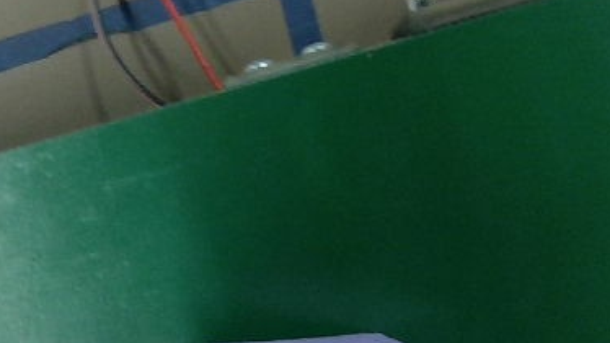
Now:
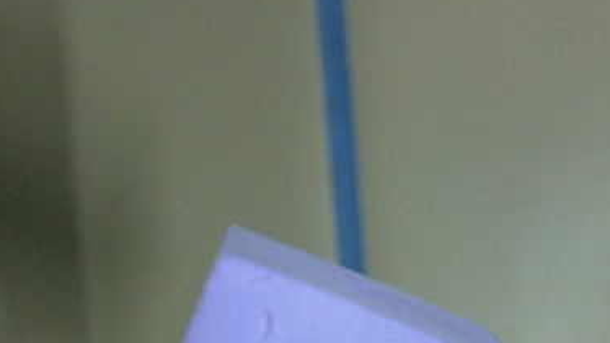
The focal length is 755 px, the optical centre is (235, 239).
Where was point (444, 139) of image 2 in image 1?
out of view
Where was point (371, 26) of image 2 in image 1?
out of view
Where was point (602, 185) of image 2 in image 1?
out of view
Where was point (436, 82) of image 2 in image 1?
out of view
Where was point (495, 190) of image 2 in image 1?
out of view
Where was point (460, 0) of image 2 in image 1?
out of view
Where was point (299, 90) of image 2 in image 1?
out of view
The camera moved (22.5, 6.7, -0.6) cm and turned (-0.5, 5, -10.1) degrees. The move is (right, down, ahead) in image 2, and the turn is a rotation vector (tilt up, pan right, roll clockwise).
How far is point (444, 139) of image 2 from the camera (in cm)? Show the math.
In image 1: out of view, so can't triangulate
Depth by eye ≈ 27.2 cm
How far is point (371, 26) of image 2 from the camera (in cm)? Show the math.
In image 1: out of view, so can't triangulate
Depth by eye ≈ 26.8 cm
